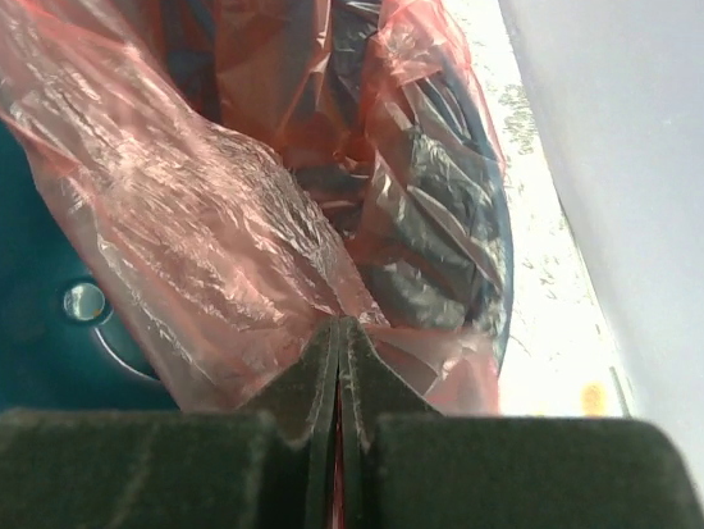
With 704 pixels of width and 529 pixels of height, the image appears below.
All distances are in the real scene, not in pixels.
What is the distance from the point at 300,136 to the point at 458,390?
11.5 cm

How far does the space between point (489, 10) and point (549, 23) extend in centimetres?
6.8

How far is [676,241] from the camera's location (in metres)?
0.452

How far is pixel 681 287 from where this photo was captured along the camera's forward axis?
461 mm

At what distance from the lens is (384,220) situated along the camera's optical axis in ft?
0.625

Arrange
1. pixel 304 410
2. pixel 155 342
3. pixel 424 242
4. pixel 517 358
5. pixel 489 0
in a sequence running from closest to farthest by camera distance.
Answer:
pixel 304 410 → pixel 155 342 → pixel 424 242 → pixel 517 358 → pixel 489 0

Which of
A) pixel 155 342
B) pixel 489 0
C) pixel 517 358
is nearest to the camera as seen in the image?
pixel 155 342

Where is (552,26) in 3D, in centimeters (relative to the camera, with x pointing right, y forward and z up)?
(20.1, 50.2, 23.9)

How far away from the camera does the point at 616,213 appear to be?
50.1 cm

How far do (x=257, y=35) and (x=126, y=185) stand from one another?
0.270ft

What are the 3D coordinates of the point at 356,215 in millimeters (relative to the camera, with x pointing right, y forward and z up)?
(2, 202, 19)

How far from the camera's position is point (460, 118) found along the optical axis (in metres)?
0.184

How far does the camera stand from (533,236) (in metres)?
0.523

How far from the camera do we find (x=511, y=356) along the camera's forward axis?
19.69 inches

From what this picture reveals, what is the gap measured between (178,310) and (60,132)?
62 millimetres

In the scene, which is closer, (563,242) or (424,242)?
(424,242)

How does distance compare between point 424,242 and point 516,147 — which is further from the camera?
point 516,147

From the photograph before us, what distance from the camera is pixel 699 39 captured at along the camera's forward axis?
15.19 inches

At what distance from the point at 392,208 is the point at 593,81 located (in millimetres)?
393

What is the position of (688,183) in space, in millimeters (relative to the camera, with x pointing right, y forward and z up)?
(286, 427, 69)

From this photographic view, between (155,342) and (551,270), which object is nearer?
(155,342)

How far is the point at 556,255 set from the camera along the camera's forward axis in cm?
52.9

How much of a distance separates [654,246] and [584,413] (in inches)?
7.18
